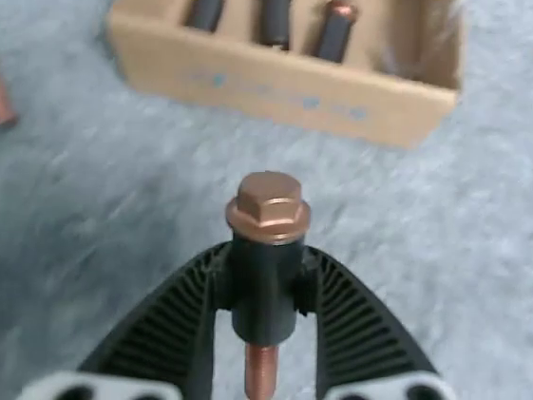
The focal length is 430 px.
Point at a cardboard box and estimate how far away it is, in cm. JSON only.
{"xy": [280, 96], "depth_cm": 20.3}
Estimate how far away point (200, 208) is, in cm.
20.3
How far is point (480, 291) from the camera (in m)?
0.207
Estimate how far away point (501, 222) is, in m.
0.224
